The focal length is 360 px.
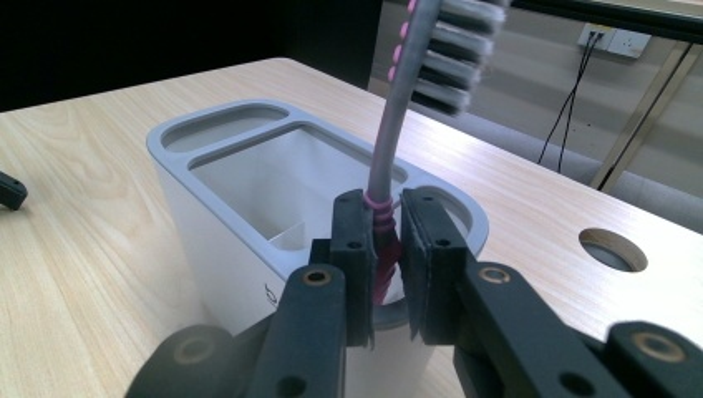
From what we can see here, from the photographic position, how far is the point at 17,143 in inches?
14.24

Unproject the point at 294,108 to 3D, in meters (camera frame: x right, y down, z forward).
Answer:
(-0.031, -0.049, 0.197)

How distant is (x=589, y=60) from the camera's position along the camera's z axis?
1.137 m

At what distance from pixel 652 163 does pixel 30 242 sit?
4.905ft

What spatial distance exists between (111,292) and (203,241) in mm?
122

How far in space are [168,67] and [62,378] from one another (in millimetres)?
888

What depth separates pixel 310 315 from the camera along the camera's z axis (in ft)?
0.197

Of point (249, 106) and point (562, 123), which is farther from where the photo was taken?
point (562, 123)

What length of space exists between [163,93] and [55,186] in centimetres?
21.1

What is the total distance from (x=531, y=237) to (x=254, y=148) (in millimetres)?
236

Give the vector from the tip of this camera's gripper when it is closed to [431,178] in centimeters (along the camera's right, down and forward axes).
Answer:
(2.4, -1.5, 3.2)

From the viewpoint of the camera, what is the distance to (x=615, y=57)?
3.578 ft

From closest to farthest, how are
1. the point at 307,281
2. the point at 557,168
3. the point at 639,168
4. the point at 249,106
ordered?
1. the point at 307,281
2. the point at 249,106
3. the point at 639,168
4. the point at 557,168

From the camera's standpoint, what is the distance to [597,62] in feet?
3.687

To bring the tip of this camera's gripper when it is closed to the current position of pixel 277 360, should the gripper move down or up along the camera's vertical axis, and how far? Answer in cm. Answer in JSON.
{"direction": "down", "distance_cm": 1.7}

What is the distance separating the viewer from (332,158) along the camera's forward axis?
0.617 feet

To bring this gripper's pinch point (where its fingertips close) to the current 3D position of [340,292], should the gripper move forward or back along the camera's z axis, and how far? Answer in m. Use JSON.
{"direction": "back", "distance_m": 0.046}

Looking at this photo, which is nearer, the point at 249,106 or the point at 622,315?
the point at 249,106

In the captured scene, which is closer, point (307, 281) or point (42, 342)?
point (307, 281)

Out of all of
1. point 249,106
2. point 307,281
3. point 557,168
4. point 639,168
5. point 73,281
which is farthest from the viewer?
point 557,168

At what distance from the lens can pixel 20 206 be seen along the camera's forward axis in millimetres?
290

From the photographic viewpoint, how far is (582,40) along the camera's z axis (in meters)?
1.117

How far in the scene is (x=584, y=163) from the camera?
4.205ft

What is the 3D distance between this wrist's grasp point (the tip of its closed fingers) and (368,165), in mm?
61

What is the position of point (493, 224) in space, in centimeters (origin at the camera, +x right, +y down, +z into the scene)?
(12.1, 2.2, 30.7)

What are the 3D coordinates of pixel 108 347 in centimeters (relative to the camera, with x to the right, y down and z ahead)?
(-13.6, 8.4, 20.0)

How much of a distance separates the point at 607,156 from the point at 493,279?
56.38 inches
